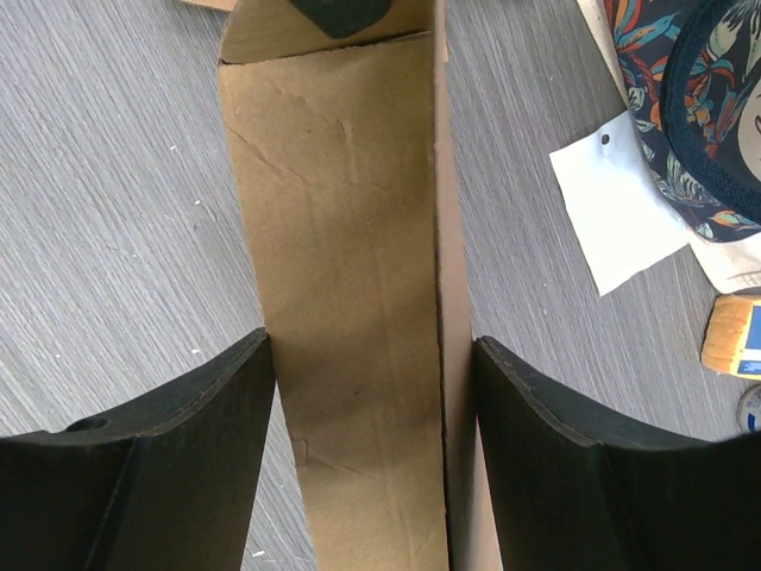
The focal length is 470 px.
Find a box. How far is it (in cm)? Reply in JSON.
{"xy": [337, 121], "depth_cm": 11.0}
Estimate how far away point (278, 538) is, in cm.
33.7
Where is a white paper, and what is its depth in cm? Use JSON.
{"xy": [627, 226], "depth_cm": 36.9}
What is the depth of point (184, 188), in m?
0.283
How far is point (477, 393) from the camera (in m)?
0.140
